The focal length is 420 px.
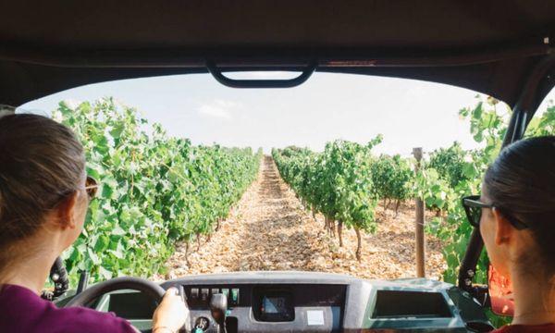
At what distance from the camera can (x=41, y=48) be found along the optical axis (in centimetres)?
160

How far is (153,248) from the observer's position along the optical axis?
20.1 ft

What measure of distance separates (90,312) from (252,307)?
109cm

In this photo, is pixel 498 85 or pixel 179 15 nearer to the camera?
pixel 179 15

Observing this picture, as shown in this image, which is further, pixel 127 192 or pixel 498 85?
pixel 127 192

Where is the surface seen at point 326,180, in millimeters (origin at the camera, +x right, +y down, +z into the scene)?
(1322, 390, 11422)

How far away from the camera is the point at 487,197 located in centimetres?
111

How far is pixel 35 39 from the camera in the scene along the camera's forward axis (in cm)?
155

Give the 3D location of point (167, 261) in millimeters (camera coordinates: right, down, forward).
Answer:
(-2309, 1997, 8836)

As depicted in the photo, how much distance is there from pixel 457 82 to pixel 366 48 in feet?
1.53

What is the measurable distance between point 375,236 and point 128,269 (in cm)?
873

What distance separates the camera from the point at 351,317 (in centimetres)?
179

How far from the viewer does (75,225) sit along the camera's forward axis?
102cm

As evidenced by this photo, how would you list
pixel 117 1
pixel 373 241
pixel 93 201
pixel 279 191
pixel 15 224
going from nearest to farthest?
pixel 15 224
pixel 117 1
pixel 93 201
pixel 373 241
pixel 279 191

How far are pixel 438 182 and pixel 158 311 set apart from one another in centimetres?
464

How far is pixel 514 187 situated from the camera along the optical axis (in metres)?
1.01

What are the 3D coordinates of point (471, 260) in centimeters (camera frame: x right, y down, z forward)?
(90, 43, 194)

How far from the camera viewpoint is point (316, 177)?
13.4m

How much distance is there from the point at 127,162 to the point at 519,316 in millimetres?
4775

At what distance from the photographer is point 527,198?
99 centimetres

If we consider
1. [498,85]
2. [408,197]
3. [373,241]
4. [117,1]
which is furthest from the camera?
[408,197]

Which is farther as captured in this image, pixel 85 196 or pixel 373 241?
pixel 373 241

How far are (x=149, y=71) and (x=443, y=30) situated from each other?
115 centimetres
